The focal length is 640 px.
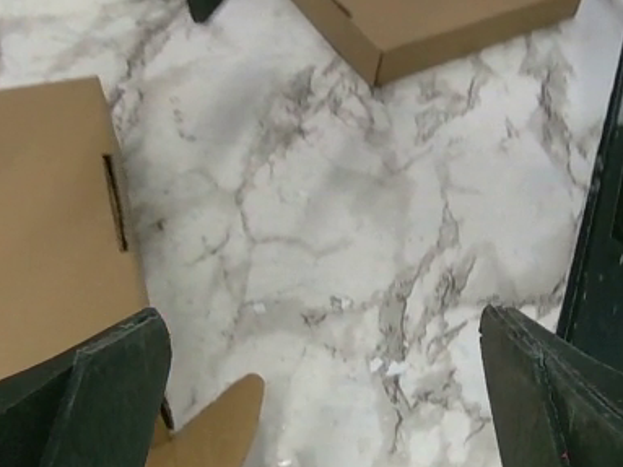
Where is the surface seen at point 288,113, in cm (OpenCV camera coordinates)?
(-1.4, -8.0, 42.9)

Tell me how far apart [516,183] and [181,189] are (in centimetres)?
20.9

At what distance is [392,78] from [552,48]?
14.2cm

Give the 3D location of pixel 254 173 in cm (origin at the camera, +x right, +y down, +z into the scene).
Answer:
(-3.4, -3.7, 39.5)

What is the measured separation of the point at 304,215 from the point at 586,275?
0.17 meters

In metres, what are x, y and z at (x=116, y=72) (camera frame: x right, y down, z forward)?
(-0.132, -0.109, 0.443)

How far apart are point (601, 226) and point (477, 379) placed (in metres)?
0.14

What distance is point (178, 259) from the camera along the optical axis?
35.4 centimetres

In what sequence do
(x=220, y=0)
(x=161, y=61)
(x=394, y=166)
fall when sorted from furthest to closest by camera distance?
(x=161, y=61), (x=394, y=166), (x=220, y=0)

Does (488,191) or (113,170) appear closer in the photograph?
(113,170)

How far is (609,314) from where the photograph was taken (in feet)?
1.13

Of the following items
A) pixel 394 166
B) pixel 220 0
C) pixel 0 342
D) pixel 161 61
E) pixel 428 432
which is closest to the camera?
pixel 220 0

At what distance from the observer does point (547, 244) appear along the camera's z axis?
373 mm

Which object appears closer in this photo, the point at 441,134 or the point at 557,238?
the point at 557,238

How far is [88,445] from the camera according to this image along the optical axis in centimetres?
10.5

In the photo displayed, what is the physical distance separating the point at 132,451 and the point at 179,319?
0.21 meters

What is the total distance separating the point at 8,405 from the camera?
90mm

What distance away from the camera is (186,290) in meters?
0.34

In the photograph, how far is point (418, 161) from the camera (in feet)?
1.34

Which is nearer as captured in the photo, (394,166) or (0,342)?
(0,342)

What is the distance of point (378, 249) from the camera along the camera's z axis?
1.198 feet

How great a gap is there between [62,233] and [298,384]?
129mm

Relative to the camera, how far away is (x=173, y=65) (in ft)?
1.48
